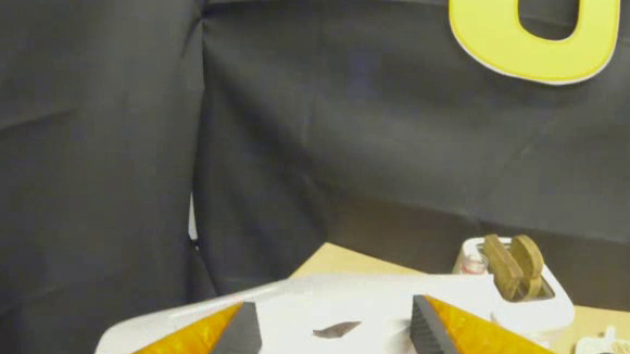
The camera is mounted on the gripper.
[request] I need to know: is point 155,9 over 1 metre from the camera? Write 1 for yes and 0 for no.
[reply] 0
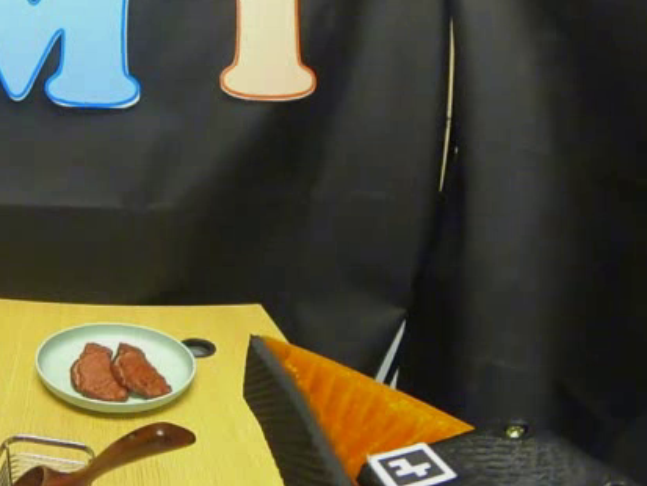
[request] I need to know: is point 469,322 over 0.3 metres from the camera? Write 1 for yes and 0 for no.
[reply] 1
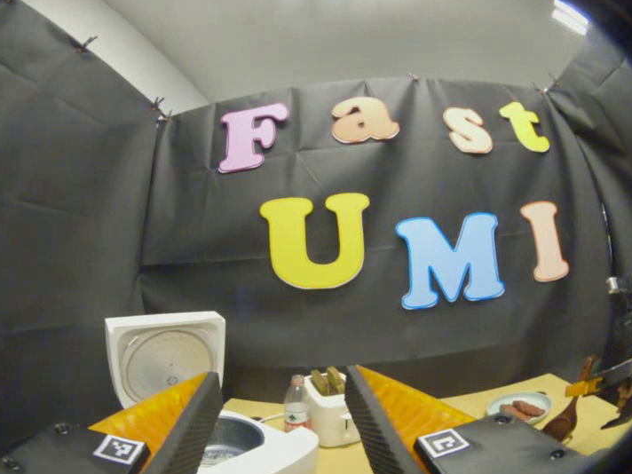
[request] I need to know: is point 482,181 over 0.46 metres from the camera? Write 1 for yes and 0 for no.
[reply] 1
